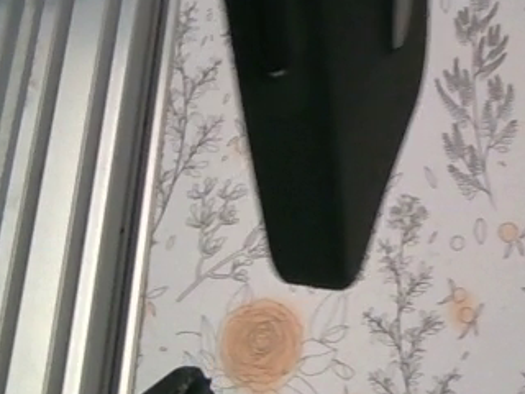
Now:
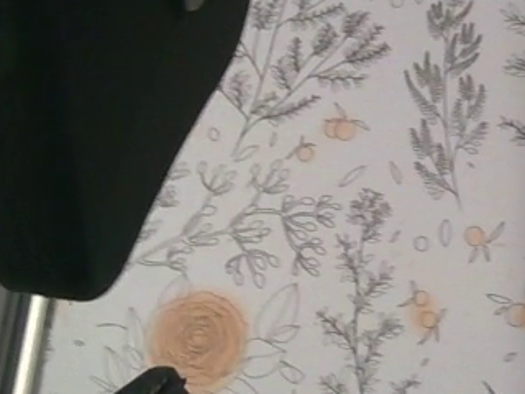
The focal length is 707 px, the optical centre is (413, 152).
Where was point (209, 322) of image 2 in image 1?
[269, 326]
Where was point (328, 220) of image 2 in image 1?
hidden
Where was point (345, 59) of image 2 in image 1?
hidden
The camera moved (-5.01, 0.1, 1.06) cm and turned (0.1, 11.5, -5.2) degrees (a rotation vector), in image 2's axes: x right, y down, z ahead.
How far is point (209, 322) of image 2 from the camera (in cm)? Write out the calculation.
Match in image 1: (269, 326)
Lens distortion: small
Corrected for the turn = (269, 326) rotated by (-0.1, -11.5, 5.2) degrees = (96, 318)
Disparity in x = 96 − 209 = -113 px
Pixels from centre = 96 − 413 = -317 px
Depth = (focal length × move right − pixels from centre × move ahead) ÷ disparity = (707 × (-5.01) − (-317) × 1.06) ÷ (-113) = (-3542.07 − (-336.02)) ÷ (-113) = -3206.05 ÷ (-113) = 28.4 cm
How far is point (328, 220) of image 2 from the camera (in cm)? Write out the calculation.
Match in image 1: hidden, so can't triangulate
Depth by eye ≈ 30.1 cm
